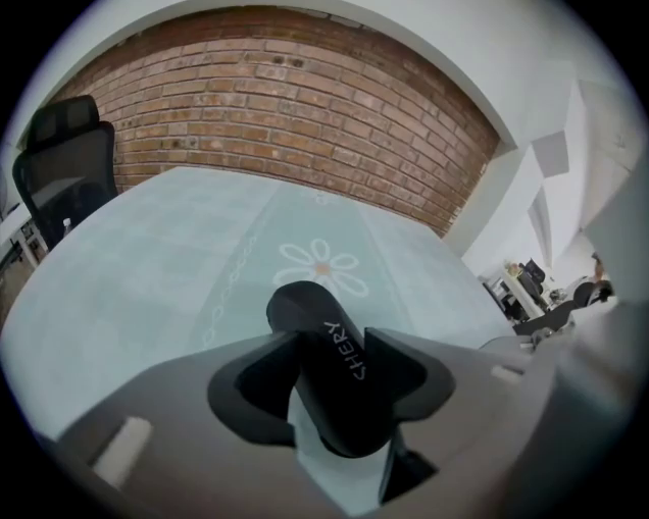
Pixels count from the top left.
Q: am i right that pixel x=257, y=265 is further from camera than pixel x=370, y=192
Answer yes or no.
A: No.
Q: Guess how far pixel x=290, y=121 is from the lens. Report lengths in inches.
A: 16.9
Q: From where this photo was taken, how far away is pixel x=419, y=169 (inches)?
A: 22.1
